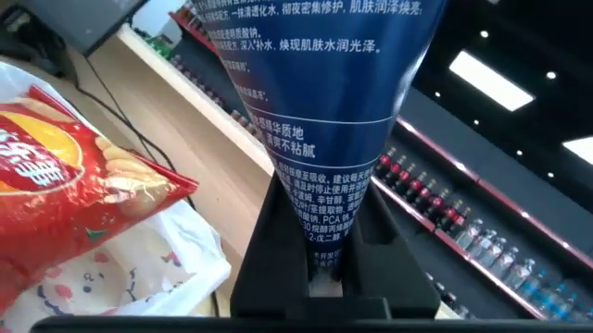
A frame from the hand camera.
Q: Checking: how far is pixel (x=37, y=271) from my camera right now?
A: 18.8 centimetres
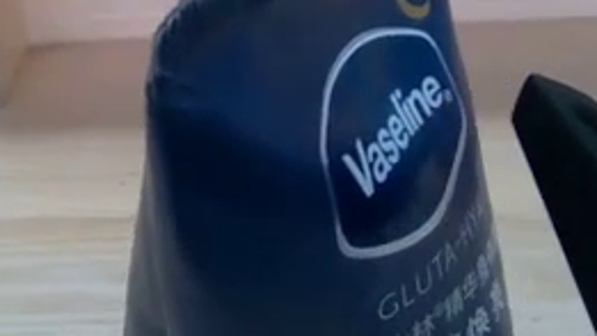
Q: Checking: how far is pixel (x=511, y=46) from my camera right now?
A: 49.7 centimetres
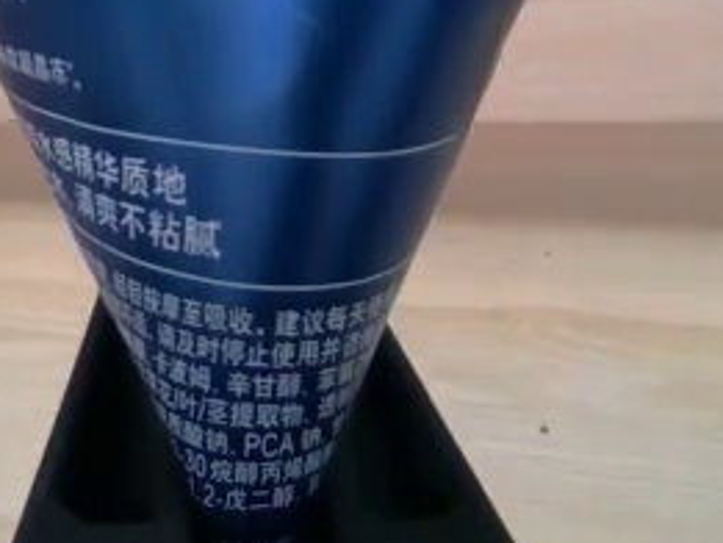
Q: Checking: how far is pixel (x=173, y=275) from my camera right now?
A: 6.6 centimetres
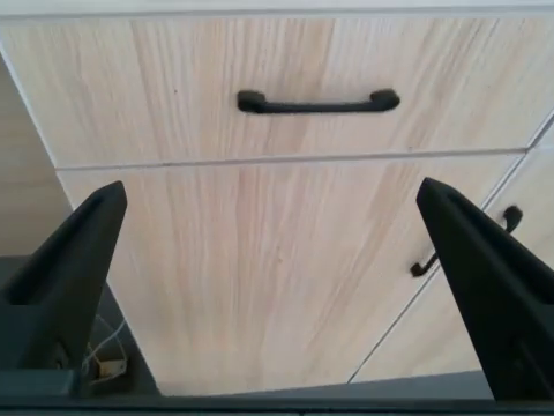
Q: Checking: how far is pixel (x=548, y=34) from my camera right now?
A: 32.1 centimetres
